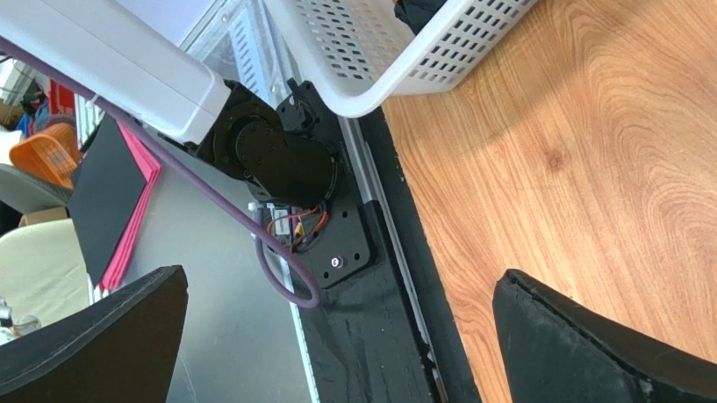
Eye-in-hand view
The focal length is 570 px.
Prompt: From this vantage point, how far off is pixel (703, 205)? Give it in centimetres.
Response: Estimated at 31.9 cm.

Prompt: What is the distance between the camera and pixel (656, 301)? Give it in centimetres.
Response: Around 32.8 cm.

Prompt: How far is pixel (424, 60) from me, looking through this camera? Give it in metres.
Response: Somewhere near 0.369 m.

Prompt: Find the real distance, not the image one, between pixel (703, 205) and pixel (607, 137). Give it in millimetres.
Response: ~69 mm

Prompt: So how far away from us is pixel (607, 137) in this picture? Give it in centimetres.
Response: The depth is 36.1 cm.

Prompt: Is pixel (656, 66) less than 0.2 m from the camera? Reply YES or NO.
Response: NO

